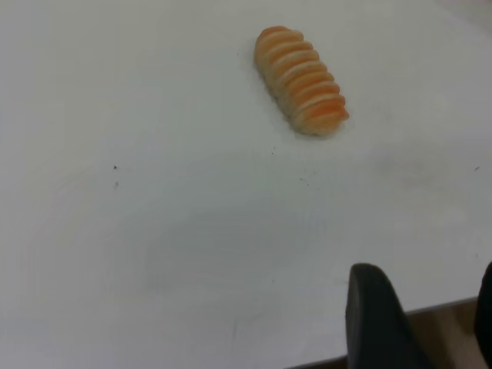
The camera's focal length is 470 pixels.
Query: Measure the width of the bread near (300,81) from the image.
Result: 62 mm
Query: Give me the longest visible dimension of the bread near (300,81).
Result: 137 mm
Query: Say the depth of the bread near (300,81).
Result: 492 mm
